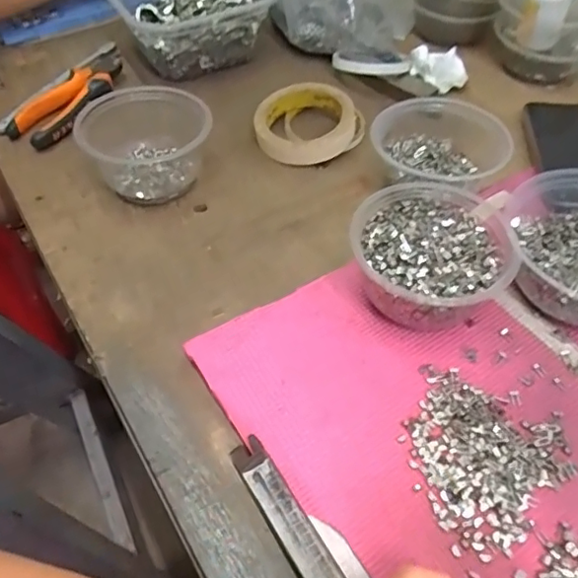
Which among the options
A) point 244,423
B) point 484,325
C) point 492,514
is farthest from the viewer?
point 484,325

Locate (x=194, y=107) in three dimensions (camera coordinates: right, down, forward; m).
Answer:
(-0.089, -0.171, 0.547)

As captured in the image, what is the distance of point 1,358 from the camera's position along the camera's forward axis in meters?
0.837

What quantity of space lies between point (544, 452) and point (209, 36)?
516mm

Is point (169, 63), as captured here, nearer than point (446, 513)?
No

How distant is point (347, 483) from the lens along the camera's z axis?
35.8 centimetres

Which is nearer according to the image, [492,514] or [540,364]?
[492,514]

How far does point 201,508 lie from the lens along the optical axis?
360 mm

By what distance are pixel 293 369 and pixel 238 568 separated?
0.132 metres

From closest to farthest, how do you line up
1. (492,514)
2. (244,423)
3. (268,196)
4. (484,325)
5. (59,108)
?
(492,514)
(244,423)
(484,325)
(268,196)
(59,108)

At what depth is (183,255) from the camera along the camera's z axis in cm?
49.2

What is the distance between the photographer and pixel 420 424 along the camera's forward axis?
1.247ft

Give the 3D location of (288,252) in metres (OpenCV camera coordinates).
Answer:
(0.000, -0.031, 0.490)

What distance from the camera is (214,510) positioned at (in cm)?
35.9

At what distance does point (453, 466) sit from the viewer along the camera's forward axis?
0.361 metres

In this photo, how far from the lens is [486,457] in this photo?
36.4cm

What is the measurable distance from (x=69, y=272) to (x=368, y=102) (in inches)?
14.53

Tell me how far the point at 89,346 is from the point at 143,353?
0.041 m

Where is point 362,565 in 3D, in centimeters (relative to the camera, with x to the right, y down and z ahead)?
(4.2, 15.7, 33.0)

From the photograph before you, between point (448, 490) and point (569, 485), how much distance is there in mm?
75

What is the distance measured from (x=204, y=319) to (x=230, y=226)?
101 millimetres

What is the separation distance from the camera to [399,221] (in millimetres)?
428

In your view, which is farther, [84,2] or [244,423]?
[84,2]
